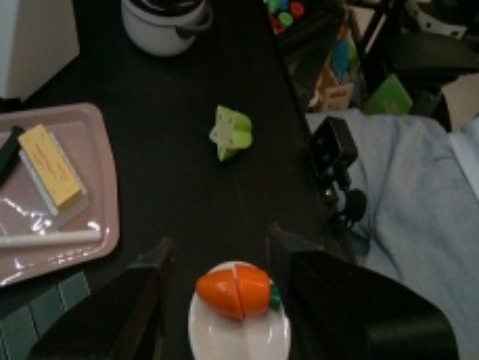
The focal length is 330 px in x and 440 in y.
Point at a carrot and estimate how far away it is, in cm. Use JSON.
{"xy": [237, 291], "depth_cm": 24.6}
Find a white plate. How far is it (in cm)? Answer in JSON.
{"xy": [237, 356], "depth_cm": 25.1}
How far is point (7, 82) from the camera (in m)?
0.286
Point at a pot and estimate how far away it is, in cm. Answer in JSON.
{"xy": [164, 15], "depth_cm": 32.5}
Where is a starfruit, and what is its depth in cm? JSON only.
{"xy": [233, 130], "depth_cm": 31.4}
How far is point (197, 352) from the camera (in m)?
0.243
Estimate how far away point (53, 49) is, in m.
0.311
